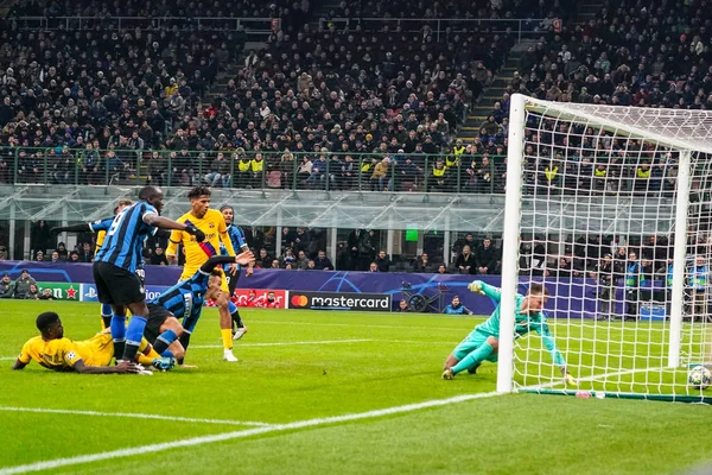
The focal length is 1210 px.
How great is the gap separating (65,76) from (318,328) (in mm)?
25956

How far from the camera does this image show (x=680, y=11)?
42375 mm

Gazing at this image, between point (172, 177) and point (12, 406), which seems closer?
point (12, 406)

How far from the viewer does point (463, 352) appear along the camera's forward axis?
527 inches

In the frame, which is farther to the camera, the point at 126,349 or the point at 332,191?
the point at 332,191

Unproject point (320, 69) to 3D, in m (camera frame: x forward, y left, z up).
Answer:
(44.84, 1.29, 6.21)

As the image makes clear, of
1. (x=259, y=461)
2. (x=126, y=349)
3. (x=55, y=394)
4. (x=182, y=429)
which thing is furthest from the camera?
(x=126, y=349)

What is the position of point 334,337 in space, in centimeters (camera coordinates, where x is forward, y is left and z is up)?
(2062, 37, -170)

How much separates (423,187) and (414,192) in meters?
0.29

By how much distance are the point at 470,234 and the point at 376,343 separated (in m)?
15.5

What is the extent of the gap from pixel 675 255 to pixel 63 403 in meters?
8.79

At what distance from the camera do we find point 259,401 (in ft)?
34.4

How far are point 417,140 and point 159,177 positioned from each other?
783cm

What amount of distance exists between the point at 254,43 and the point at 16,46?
9.64 m

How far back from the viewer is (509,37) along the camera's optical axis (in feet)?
146

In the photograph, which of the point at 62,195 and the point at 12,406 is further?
the point at 62,195

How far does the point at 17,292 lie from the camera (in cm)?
3438

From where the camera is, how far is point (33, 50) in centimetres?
4831

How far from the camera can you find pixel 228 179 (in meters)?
35.4

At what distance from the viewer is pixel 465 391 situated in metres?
11.8

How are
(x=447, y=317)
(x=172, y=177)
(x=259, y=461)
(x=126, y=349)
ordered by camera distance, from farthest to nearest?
1. (x=172, y=177)
2. (x=447, y=317)
3. (x=126, y=349)
4. (x=259, y=461)

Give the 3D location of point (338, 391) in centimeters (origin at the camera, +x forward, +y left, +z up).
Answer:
(1159, 16, -147)

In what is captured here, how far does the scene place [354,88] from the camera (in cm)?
4225
